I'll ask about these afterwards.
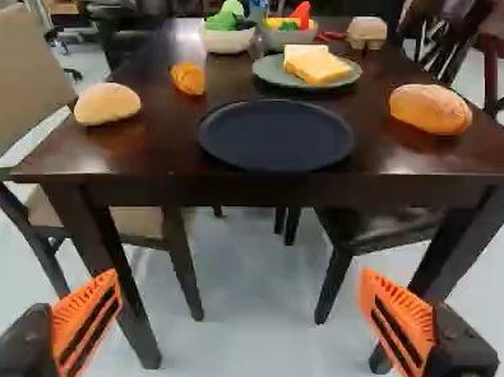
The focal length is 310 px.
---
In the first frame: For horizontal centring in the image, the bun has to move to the right.
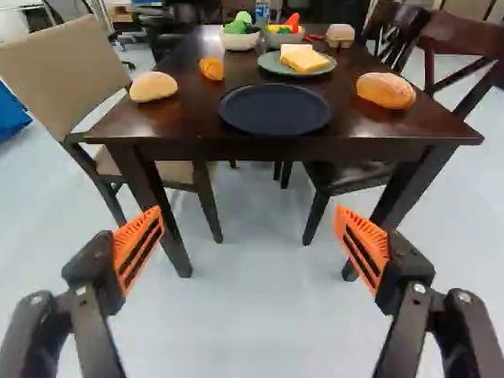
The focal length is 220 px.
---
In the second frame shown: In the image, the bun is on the left.
